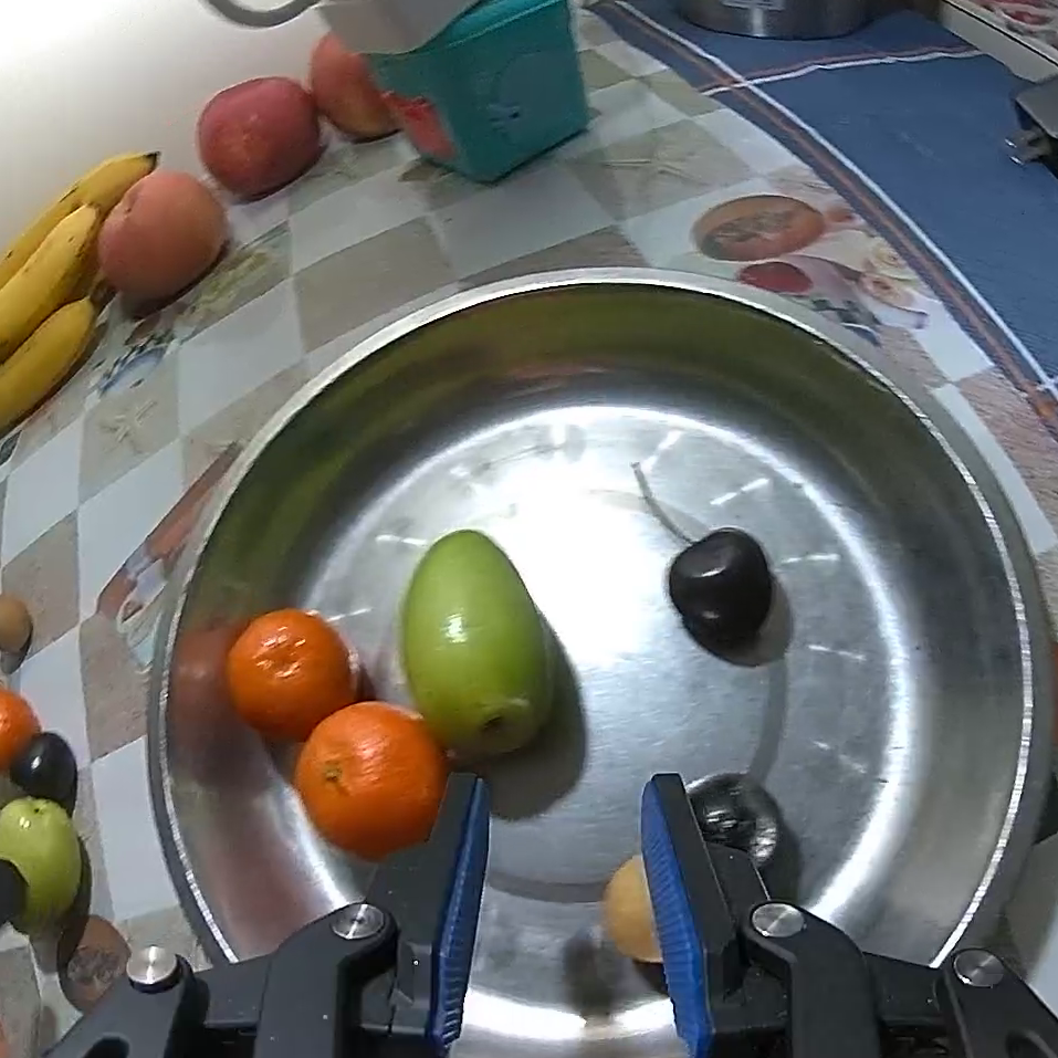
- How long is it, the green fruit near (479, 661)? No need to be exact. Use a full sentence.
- Measured end to end, the green fruit near (479, 661) is approximately 0.05 m.
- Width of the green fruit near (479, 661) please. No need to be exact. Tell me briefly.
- In reality, the green fruit near (479, 661) is 0.03 m wide.
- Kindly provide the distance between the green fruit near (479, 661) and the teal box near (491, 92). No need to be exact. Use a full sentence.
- The segment joining the green fruit near (479, 661) and the teal box near (491, 92) has a length of 0.24 m.
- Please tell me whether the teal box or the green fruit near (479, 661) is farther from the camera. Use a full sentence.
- When the teal box and the green fruit near (479, 661) are compared by camera distance, the farther is the teal box.
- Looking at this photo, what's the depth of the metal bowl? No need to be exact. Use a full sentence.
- The z-distance from the camera to the metal bowl is 0.20 m.
